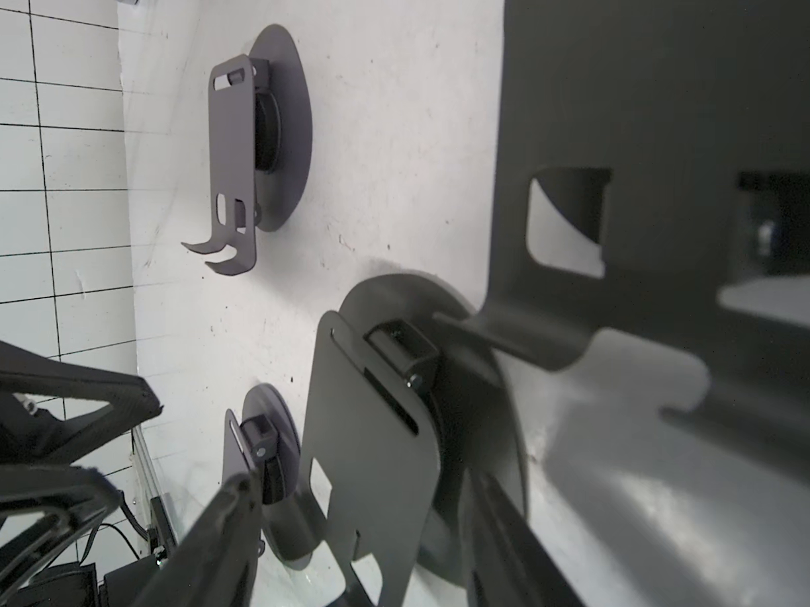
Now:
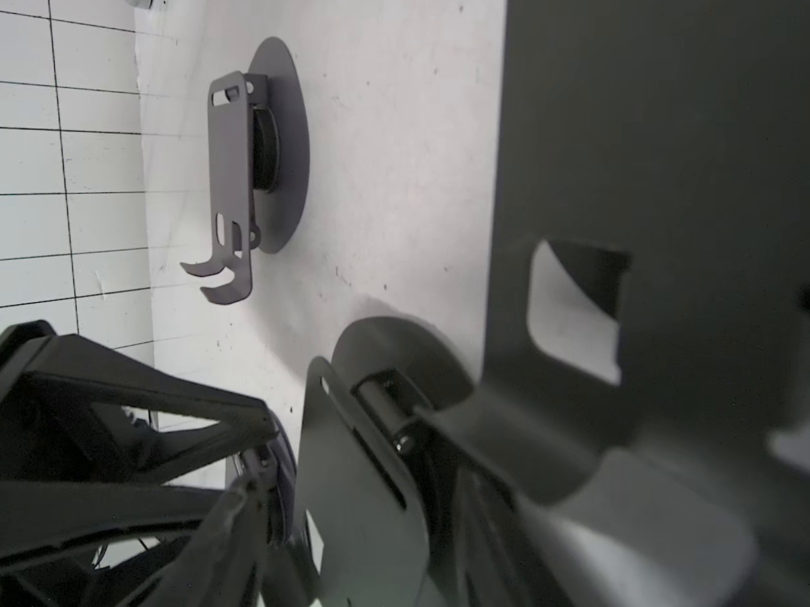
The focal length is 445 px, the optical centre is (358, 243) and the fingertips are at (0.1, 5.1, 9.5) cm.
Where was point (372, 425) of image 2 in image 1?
[384, 363]
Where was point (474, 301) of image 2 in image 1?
[475, 248]
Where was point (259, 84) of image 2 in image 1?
[261, 69]
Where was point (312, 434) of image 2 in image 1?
[322, 385]
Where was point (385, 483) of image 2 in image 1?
[397, 414]
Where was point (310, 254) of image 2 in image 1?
[312, 226]
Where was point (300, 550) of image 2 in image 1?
[305, 498]
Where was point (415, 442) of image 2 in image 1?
[423, 380]
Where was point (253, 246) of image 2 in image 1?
[255, 223]
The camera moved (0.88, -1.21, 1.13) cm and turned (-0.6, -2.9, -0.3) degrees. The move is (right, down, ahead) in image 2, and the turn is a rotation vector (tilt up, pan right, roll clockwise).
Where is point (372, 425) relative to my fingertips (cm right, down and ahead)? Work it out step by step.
Match in image 1: (384, 363)
Lens distortion: small
Corrected for the turn = (384, 363) rotated by (0.6, 2.9, 0.3) degrees = (406, 359)
Disparity in y = 359 - 425 = -66 px
Pixels from centre = 359 - 243 = 116 px
Depth = (focal length * move down - pixels from centre * move ahead) / disparity = (445 * (-1.21) - 116 * 1.13) / (-66) = (-538.45 - 131.08) / (-66) = -669.53 / (-66) = 10.1 cm
Right of the camera: about 0.3 cm
Down from the camera: about 3.9 cm
From the fingertips = (right, down, depth) - fingertips = (0.3, 3.9, 10.1) - (0.1, 5.1, 9.5) = (0.2, -1.2, 0.6) cm
Would closing now pinch that exact spot? maybe
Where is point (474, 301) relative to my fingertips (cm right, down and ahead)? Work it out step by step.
Match in image 1: (475, 248)
Lens distortion: small
Corrected for the turn = (475, 248) rotated by (0.6, 2.9, 0.3) degrees = (499, 244)
Disparity in y = 244 - 301 = -57 px
Pixels from centre = 244 - 243 = 1 px
Depth = (focal length * move down - pixels from centre * move ahead) / disparity = (445 * (-1.21) - 1 * 1.13) / (-57) = (-538.45 - 1.13) / (-57) = -539.58 / (-57) = 9.5 cm
Right of the camera = (x - centre x) * depth / focal length = (474 - 358) * 9.5 / 445 = 2.5 cm
Down from the camera = (y - centre y) * depth / focal length = (301 - 243) * 9.5 / 445 = 1.2 cm
From the fingertips = (right, down, depth) - fingertips = (2.5, 1.2, 9.5) - (0.1, 5.1, 9.5) = (2.4, -3.9, 0.0) cm
Would closing now pinch that exact spot? no
